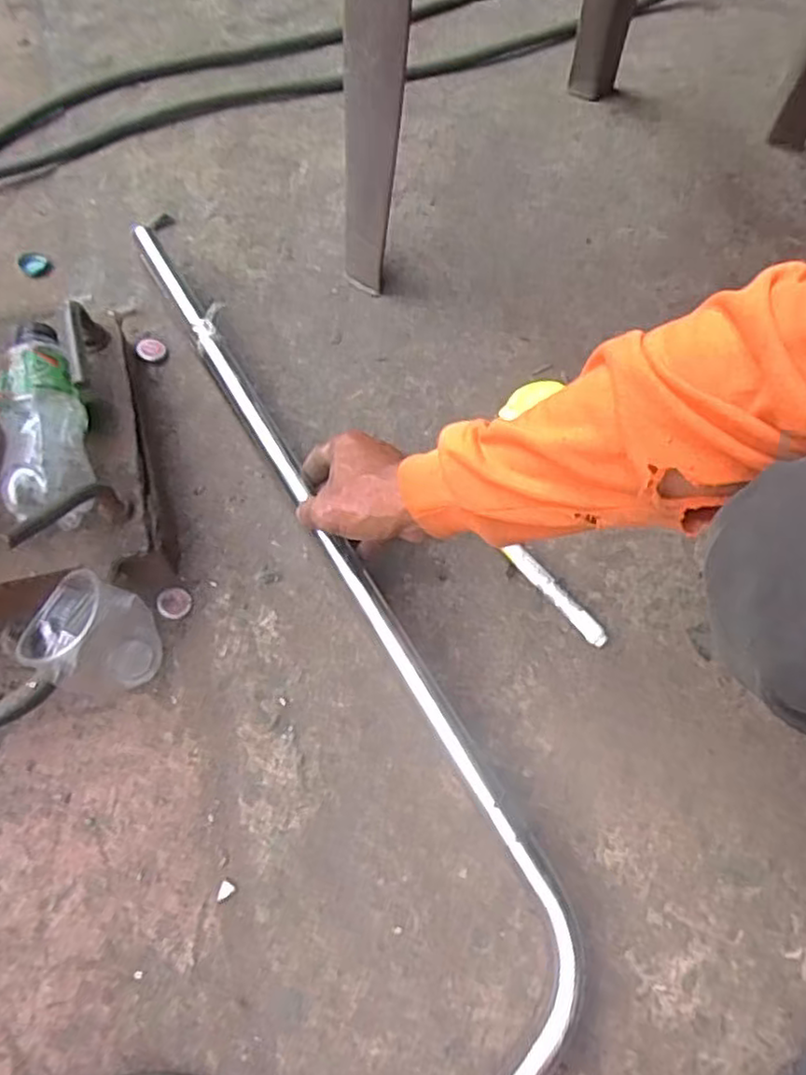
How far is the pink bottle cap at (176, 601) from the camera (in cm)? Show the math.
Opposite edges: (155, 604), (193, 604)
Actual span ≈ 2.9 cm
Span in pixels = 193 - 155 = 38 px
Focal length ≈ 710 px
Distance from the camera = focal length * actual span / span in pixels = 710 * 2.9 / 38 = 54.2 cm
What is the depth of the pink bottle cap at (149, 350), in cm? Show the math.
Opposite edges: (134, 350), (168, 350)
Actual span ≈ 3.0 cm
Span in pixels = 168 - 134 = 34 px
Distance from the camera = focal length * actual span / span in pixels = 710 * 3.0 / 34 = 62.6 cm
